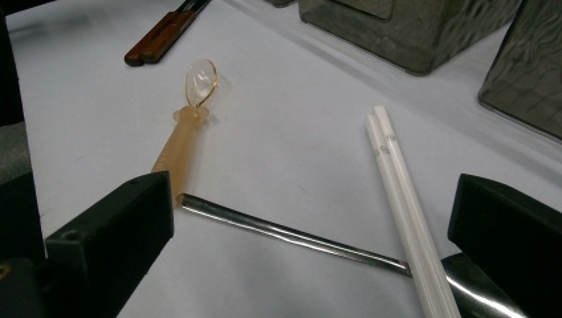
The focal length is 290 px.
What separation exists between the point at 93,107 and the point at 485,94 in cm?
29.6

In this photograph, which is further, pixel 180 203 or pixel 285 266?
pixel 180 203

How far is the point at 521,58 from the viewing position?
156 millimetres

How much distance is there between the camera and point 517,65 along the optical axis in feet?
0.522

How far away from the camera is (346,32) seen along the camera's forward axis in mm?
247

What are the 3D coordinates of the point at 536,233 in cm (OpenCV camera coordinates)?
(5.8, 1.7, 6.5)

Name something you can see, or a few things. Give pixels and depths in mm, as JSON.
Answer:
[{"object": "small amber spoon", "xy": [182, 139], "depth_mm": 187}, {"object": "metal spoon", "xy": [292, 235], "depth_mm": 145}, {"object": "white chopsticks", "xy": [404, 199], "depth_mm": 142}]

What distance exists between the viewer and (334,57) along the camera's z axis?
9.53 inches

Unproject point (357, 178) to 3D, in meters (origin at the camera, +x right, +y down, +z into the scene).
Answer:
(0.043, 0.011, 0.162)

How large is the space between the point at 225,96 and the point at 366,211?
14.1 centimetres

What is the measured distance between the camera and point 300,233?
14.5cm

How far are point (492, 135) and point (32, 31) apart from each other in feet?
1.699

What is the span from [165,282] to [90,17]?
1.310 ft

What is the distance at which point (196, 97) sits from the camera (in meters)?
0.226

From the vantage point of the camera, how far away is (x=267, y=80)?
0.235 meters

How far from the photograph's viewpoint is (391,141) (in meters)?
0.165

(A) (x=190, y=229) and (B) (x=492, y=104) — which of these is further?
(B) (x=492, y=104)

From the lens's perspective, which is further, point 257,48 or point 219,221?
point 257,48
